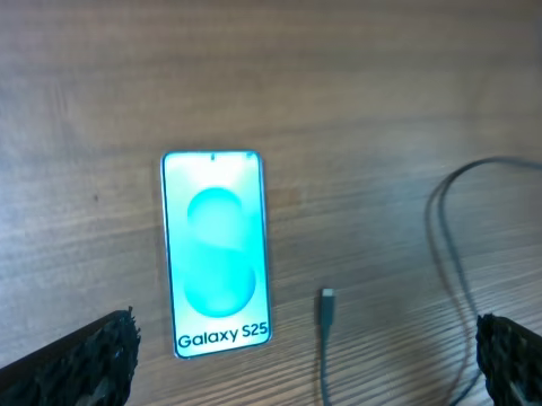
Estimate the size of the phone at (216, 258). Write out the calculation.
True size ≈ 14.5 cm
Edge pixels: (211, 152), (222, 351)
Size in the image = √((222 − 211)² + (351 − 152)²) = 199 px
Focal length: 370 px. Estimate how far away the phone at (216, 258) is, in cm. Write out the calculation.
Distance = focal length × true size / size in the image = 370 × 14.5 / 199 = 27.0 cm
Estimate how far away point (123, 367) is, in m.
0.089
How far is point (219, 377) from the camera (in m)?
0.273
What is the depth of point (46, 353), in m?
0.068
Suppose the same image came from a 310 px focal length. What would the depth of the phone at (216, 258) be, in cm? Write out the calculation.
Distance = focal length × true size / size in the image = 310 × 14.5 / 199 = 22.6 cm
